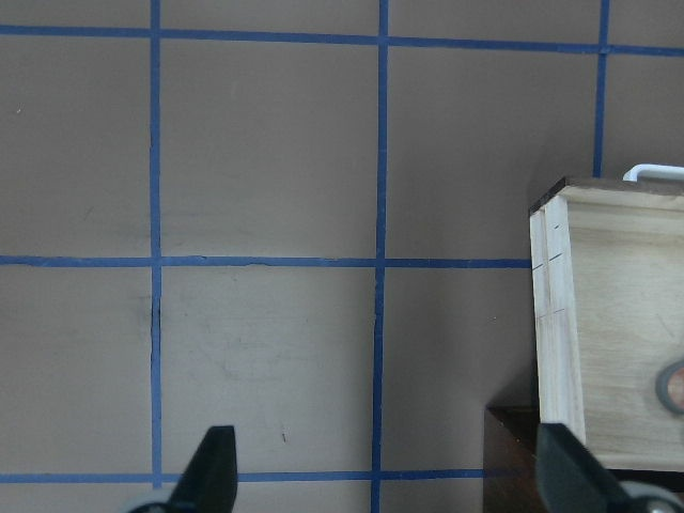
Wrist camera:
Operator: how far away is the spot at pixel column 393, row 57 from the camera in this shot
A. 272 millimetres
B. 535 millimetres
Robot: B.
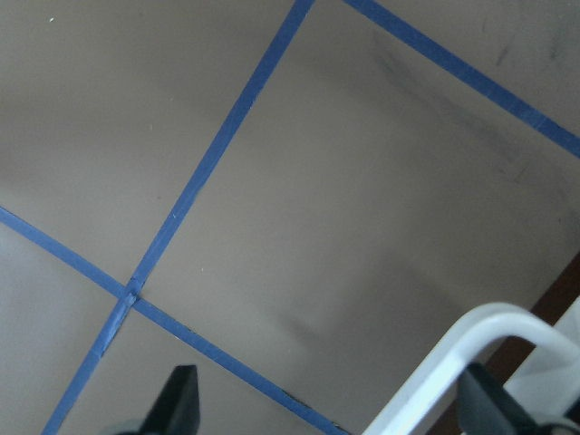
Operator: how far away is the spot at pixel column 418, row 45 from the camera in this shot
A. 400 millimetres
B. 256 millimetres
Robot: B.
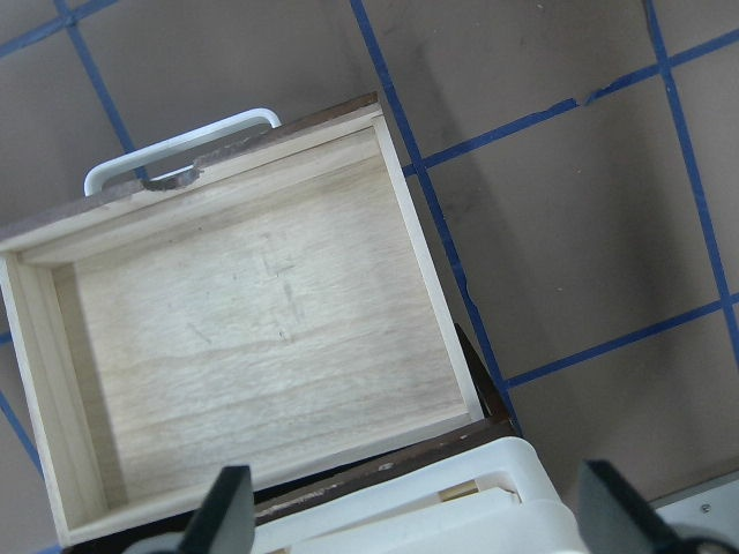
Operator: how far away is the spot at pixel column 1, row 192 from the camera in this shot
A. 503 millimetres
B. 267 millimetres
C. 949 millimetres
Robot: A.
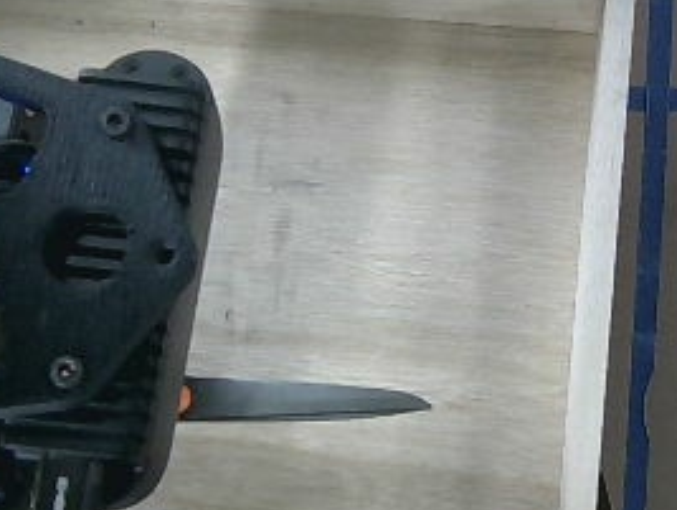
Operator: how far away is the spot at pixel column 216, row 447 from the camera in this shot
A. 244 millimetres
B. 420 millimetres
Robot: B.
